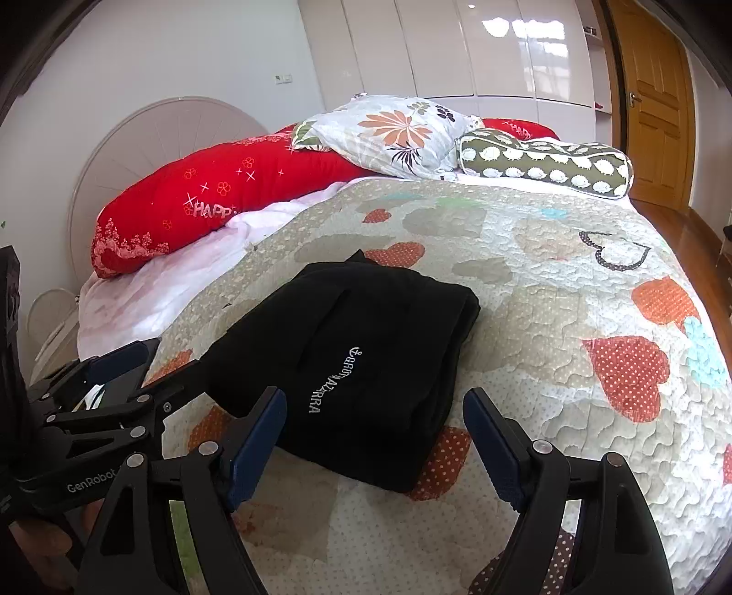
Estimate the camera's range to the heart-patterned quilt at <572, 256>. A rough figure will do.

28 cm

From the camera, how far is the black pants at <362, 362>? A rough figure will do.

20 cm

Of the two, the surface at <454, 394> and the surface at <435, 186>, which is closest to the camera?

The surface at <454, 394>

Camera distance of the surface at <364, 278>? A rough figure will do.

24 cm

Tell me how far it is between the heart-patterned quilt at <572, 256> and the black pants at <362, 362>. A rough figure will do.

28 cm

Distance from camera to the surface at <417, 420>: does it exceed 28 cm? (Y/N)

N

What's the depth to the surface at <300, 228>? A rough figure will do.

48 cm

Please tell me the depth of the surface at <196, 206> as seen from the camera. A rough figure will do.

59 cm

